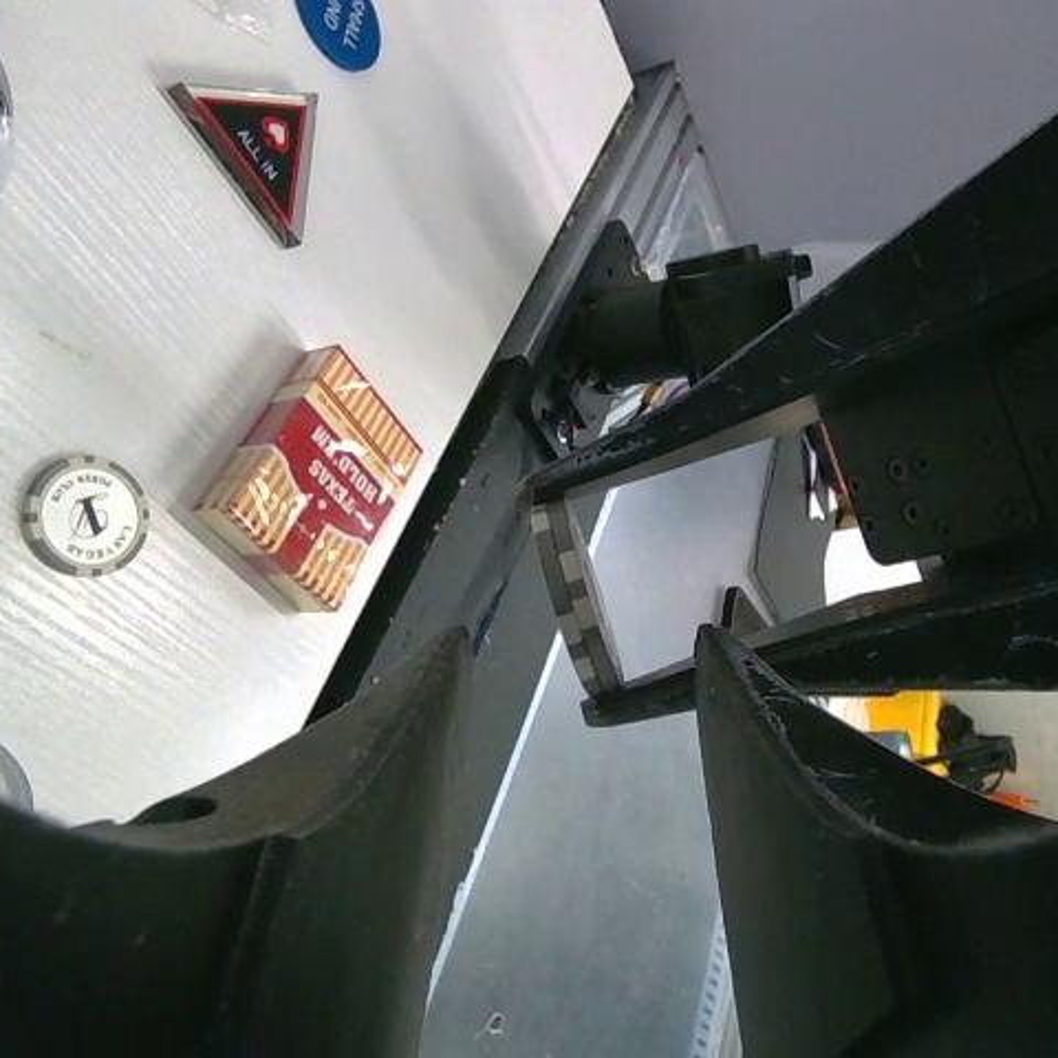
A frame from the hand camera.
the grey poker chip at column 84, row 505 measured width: 4 cm
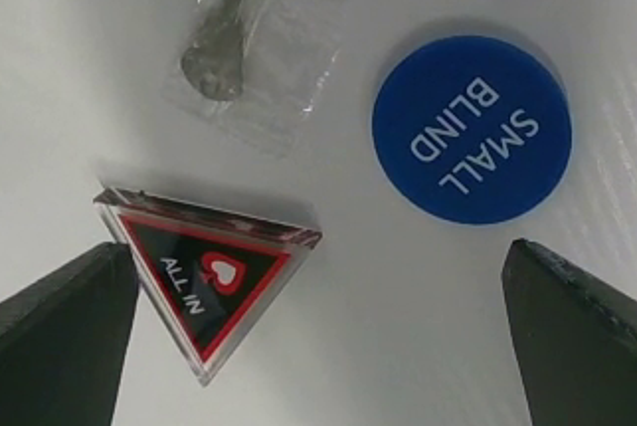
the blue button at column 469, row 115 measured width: 5 cm
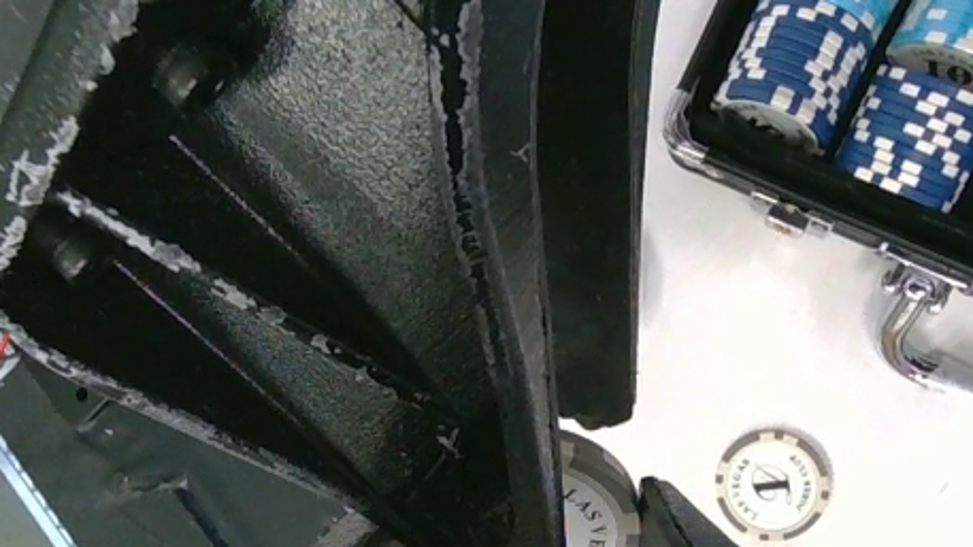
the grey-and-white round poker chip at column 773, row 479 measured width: 4 cm
